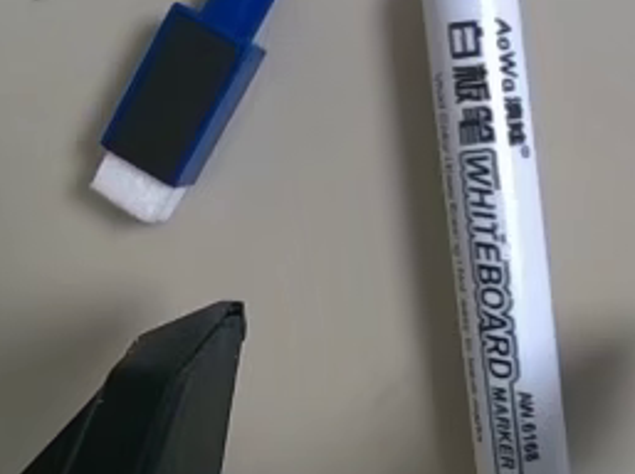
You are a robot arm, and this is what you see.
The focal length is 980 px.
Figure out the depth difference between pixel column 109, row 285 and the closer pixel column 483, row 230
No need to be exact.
around 2 cm
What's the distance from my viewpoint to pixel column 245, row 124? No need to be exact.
around 16 cm
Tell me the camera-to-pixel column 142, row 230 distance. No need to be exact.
around 16 cm
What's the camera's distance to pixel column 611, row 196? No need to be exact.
around 15 cm
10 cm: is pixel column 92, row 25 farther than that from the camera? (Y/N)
Y
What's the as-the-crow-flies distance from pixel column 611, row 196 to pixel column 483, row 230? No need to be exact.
around 2 cm
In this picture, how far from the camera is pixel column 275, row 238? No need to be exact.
around 16 cm
